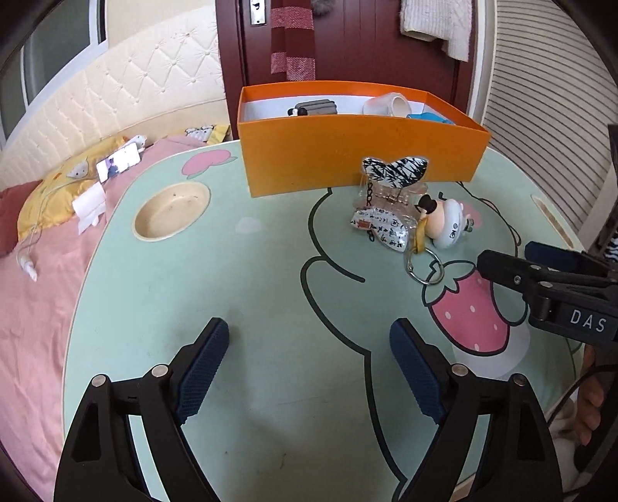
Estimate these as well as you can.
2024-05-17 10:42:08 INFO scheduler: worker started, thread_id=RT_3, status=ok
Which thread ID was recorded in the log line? The recorded thread ID is RT_3.
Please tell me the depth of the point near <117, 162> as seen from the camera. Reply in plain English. 50.7 cm.
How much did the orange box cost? I can't tell the price of the orange box from a photo.
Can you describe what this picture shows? Black gripper fingers reach over a pale green table with cartoon drawings, where a keychain with a little figure lies near an open orange box, with a bed to the left and a dark red door behind.
